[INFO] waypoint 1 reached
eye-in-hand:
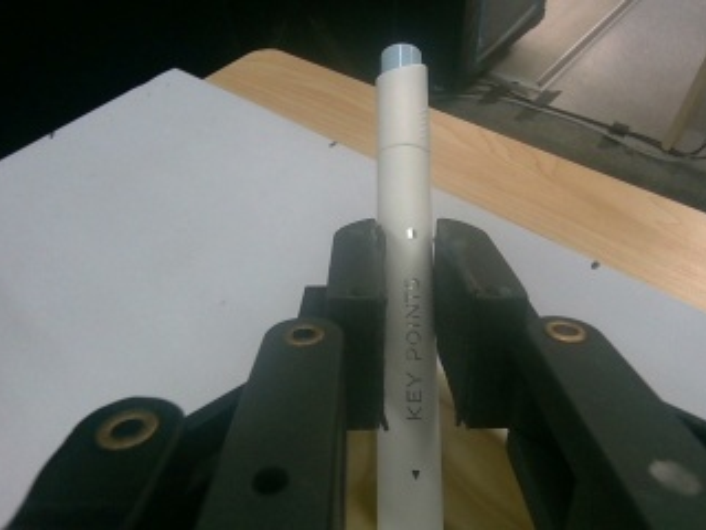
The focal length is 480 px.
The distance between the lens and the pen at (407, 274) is 101 mm.
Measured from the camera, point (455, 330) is 85 mm away.
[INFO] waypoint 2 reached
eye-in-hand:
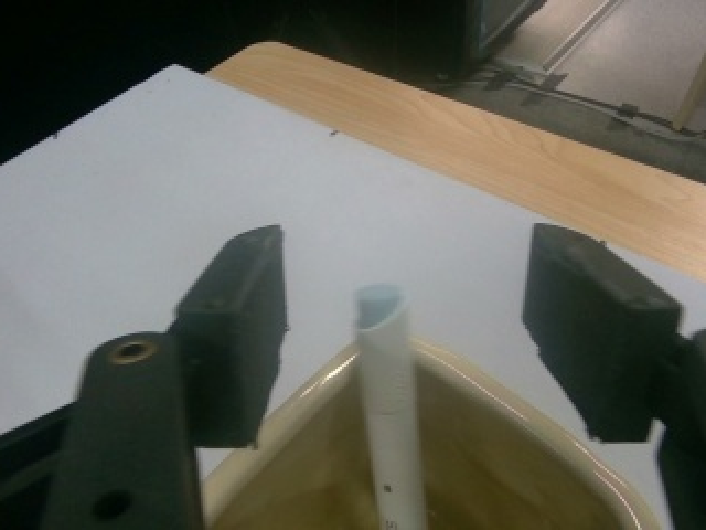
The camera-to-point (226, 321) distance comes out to 75 mm.
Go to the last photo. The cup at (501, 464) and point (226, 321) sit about 88 mm from each other.
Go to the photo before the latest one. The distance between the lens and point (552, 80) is 1626 mm.
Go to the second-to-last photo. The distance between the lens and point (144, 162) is 360 mm.
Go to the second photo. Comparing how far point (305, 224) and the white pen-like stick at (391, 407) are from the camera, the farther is point (305, 224).
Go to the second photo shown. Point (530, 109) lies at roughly 1458 mm from the camera.
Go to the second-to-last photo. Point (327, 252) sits 288 mm from the camera.
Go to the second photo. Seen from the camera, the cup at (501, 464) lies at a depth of 124 mm.
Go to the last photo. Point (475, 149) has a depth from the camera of 357 mm.
